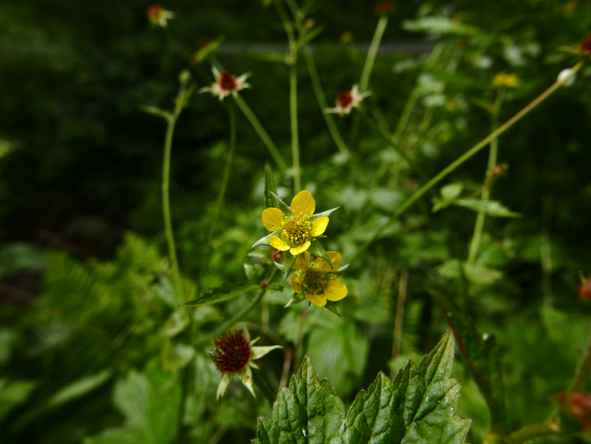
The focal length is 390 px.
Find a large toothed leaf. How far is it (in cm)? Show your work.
Position in the image: (372, 407)
Opposite edges: (258, 422), (458, 397)
Size in pixels = sqrt((458 - 258)^2 + (422 - 397)^2) = 202 px
Real size: about 4.3 cm
Depth = focal length * real size / size in pixels = 390 * 4.3 / 202 = 8.3 cm
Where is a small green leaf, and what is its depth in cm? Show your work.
Position in the image: (479, 359)
Opposite edges: (436, 291), (507, 430)
Size in pixels = sqrt((507 - 436)^2 + (430 - 291)^2) = 156 px
Real size: about 3.9 cm
Depth = focal length * real size / size in pixels = 390 * 3.9 / 156 = 9.8 cm
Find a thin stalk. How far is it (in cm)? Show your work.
Position in the image: (467, 156)
Opposite edges: (349, 261), (582, 63)
Size in pixels = sqrt((582 - 349)^2 + (261 - 63)^2) = 306 px
Real size: about 8.9 cm
Depth = focal length * real size / size in pixels = 390 * 8.9 / 306 = 11.3 cm
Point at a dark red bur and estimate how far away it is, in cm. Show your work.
Position in the image: (231, 352)
Opposite edges: (225, 372), (237, 329)
Size in pixels = sqrt((237 - 225)^2 + (372 - 329)^2) = 45 px
Real size: about 1.0 cm
Depth = focal length * real size / size in pixels = 390 * 1.0 / 45 = 8.7 cm
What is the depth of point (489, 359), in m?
0.10
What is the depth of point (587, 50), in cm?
10.8
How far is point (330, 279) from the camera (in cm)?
8.5
